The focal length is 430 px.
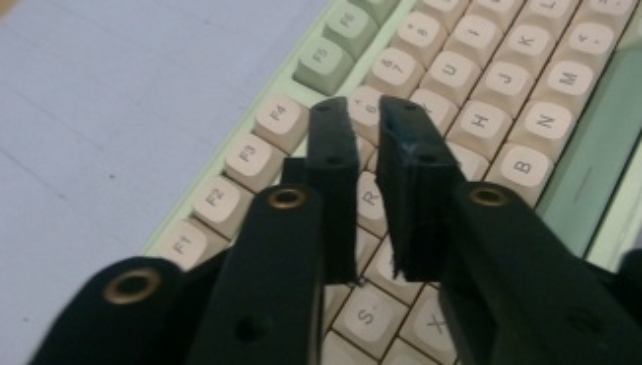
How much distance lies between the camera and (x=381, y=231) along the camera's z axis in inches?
5.58

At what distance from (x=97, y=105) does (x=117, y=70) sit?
0.02 metres

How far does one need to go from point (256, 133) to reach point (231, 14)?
114 millimetres

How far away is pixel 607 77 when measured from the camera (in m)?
0.14

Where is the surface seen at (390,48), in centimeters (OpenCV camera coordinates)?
(2.7, -5.1, 15.9)

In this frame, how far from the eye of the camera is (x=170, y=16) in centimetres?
25.3

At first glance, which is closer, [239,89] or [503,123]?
[503,123]

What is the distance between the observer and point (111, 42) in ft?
0.84

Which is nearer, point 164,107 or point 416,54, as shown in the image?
point 416,54

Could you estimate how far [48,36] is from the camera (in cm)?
27.5

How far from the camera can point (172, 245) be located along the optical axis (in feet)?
0.49

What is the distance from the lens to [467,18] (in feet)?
0.52

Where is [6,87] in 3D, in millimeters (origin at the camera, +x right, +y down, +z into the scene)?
(-191, -58, 265)

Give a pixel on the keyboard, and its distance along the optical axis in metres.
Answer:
(514, 73), 0.148 metres

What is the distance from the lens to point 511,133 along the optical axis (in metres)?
0.14

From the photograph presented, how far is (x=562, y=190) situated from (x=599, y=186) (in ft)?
0.04

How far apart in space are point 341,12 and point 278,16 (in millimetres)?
74

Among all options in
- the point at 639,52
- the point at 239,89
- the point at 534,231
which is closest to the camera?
the point at 534,231
